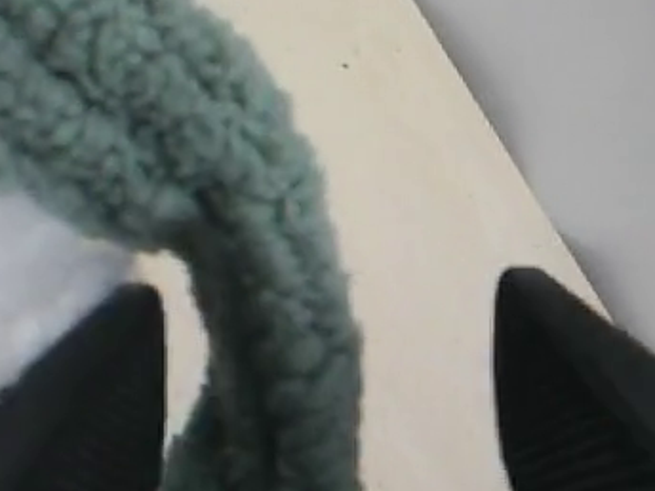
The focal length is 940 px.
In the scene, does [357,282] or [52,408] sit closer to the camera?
[52,408]

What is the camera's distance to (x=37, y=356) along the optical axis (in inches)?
3.73

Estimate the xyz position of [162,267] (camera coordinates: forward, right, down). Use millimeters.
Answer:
(325, -57, 7)

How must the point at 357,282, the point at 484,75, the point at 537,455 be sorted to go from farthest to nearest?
the point at 484,75
the point at 357,282
the point at 537,455

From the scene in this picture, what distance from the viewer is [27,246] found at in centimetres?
9.5

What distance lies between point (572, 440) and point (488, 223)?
0.38m

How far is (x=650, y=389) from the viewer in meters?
0.09

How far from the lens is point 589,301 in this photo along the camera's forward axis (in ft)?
1.72

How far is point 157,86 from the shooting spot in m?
0.10

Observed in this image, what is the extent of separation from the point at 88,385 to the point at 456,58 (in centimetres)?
40.1

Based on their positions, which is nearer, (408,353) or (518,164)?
(408,353)

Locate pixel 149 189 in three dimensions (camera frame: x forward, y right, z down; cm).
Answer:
(10.4, -2.0, -0.6)

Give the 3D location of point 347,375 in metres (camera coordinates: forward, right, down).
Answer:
(0.116, 0.002, 0.016)

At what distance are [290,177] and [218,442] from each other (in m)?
0.04

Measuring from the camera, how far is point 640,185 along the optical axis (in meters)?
0.47

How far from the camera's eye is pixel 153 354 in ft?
0.38

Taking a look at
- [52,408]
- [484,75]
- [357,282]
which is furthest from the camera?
[484,75]

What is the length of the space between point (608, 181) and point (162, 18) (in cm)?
40.5

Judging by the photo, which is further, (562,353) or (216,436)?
(216,436)

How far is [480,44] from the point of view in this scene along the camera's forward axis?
452 mm

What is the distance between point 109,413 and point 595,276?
0.46 metres

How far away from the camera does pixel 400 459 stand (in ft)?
1.30

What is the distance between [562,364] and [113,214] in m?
0.05
